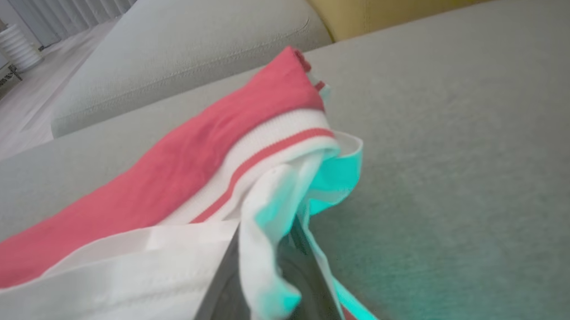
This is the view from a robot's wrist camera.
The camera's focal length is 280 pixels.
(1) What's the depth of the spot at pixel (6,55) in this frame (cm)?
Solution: about 235.6 cm
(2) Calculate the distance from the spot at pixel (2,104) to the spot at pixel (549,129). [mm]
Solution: about 3005 mm
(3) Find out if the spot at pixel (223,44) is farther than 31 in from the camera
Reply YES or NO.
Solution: NO
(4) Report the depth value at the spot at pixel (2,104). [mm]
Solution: about 1988 mm
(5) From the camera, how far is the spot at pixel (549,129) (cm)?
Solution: about 14.6 cm
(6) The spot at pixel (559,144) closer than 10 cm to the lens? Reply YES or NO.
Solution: NO
